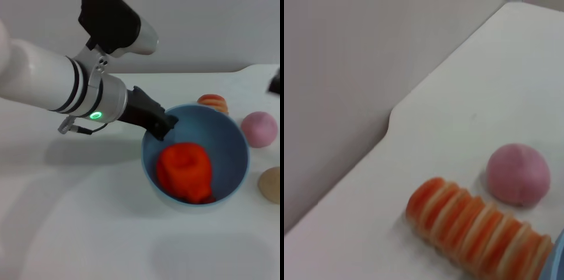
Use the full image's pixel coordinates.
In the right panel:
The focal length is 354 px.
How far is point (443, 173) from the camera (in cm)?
39.3
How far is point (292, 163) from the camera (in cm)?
35.1
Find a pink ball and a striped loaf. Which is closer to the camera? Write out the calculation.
Pink ball: pixel (518, 174), depth: about 33.9 cm
Striped loaf: pixel (477, 230), depth: about 30.0 cm
Compare the depths: 30.0 < 33.9
Answer: striped loaf
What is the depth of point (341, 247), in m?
0.333
